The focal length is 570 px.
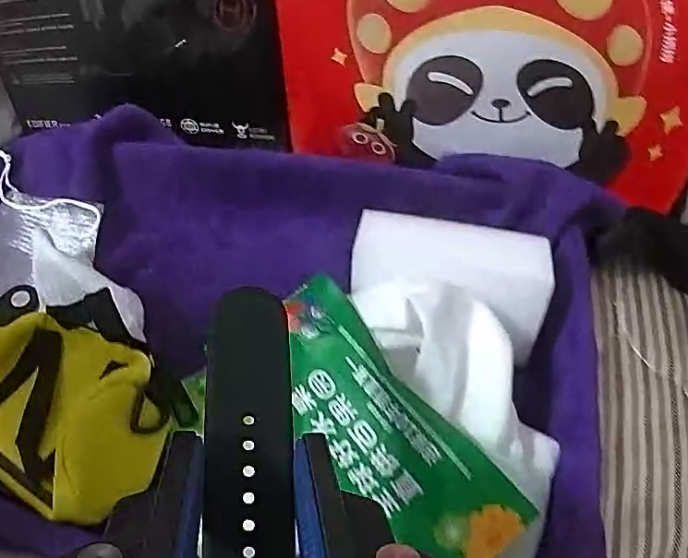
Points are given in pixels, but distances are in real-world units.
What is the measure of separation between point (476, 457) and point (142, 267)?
190 mm

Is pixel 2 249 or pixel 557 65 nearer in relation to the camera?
pixel 557 65

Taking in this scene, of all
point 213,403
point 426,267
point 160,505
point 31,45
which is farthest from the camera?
point 31,45

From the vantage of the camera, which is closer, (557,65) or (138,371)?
(138,371)

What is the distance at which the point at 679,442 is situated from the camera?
226mm

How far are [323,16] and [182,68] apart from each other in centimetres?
9.7

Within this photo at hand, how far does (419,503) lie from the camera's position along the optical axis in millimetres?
174

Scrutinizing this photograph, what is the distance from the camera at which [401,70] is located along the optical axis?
0.875 feet

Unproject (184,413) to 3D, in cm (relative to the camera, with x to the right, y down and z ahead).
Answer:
(-5.9, 5.1, 20.3)

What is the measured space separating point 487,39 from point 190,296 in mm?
188

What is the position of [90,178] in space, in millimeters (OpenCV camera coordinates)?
(-137, -57, 285)

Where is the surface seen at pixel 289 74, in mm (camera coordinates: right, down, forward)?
(-27, -111, 292)

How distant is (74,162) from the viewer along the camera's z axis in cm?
28.7

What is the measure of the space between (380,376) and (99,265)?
0.165 meters

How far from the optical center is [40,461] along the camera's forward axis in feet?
0.589

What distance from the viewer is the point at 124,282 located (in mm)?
270

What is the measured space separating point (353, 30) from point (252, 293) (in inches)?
6.78

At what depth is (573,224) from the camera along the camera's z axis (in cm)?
25.2

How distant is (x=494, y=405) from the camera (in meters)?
0.189

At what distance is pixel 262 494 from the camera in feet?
0.375

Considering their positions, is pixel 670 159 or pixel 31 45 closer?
pixel 670 159

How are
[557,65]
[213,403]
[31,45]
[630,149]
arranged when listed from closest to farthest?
1. [213,403]
2. [557,65]
3. [630,149]
4. [31,45]

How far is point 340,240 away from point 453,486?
0.475 ft
